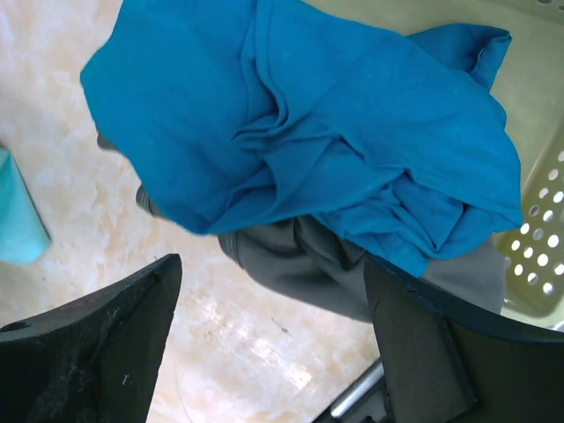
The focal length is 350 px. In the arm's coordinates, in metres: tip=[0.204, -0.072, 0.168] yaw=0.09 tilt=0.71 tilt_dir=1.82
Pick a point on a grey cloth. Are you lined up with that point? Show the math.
Grey cloth: at (293, 256)
Going straight down, the gripper lands at: (287, 232)
Offset right in the image ~ 0.004 m
Offset up in the image ~ -0.014 m
Image right, in the arm's axes = (cos(yaw), sin(yaw)) = (cos(0.09), sin(0.09)) = (0.996, 0.090)
Image up, in the arm's axes = (-sin(yaw), cos(yaw)) = (-0.090, 0.996)
Move = offset right * image right + offset up * image up = 0.004 * (0.996, 0.090) + (-0.014) * (-0.090, 0.996) = (0.005, -0.014) m
New position = tip + move = (0.204, -0.072) + (0.005, -0.014) = (0.209, -0.086) m
Length of the move = sqrt(0.005**2 + (-0.014)**2) = 0.015 m
Lined up (within 0.02 m)? 0.015 < 0.02, so yes
